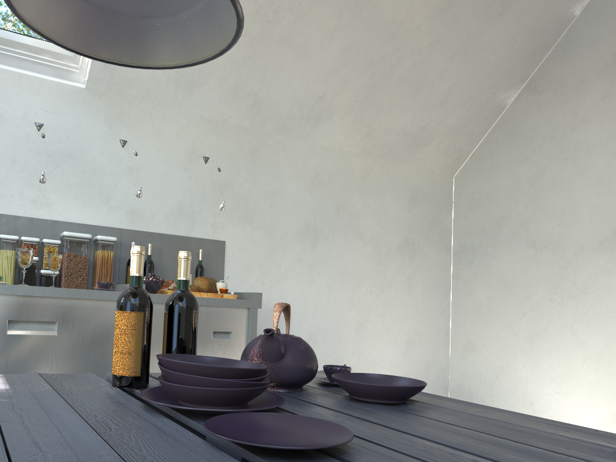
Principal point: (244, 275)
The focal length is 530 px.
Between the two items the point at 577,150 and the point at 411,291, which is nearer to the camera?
the point at 577,150

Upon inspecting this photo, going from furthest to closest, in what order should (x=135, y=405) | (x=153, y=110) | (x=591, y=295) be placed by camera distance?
(x=591, y=295) > (x=153, y=110) > (x=135, y=405)

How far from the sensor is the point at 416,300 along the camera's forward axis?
15.6 ft

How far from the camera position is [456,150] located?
4790 mm

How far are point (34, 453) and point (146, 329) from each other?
0.58m

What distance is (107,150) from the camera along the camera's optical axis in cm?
346

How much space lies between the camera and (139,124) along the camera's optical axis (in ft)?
11.7

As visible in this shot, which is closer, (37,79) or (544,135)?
(37,79)

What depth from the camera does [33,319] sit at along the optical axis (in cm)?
270

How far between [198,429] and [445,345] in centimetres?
446

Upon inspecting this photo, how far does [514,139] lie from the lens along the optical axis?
451 cm

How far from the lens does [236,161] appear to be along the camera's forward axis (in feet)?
12.8

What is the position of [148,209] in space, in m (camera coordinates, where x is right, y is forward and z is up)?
(-0.64, 3.58, 0.45)

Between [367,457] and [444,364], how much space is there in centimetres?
448

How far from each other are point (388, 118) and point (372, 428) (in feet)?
12.5

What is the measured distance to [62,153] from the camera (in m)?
3.32

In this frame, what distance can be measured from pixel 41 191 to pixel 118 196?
48 centimetres

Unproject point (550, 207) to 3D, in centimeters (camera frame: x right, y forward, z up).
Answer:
(246, 419, 55)

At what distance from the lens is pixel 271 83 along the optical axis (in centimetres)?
376

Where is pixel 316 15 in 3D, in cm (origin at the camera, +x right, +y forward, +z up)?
(51, 350, 173)

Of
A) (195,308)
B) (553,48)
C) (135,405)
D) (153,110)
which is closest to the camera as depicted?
(135,405)

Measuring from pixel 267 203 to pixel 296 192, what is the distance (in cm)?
29

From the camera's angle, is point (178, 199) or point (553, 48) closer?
point (178, 199)
